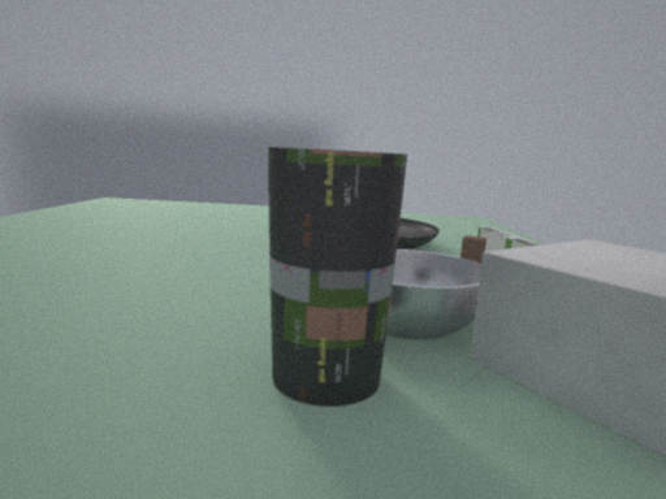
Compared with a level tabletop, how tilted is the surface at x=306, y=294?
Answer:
88°.
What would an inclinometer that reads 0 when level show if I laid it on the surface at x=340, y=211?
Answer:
88°.
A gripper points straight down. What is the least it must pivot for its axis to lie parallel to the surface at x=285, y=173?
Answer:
1°.
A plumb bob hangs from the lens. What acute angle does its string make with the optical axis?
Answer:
78°.
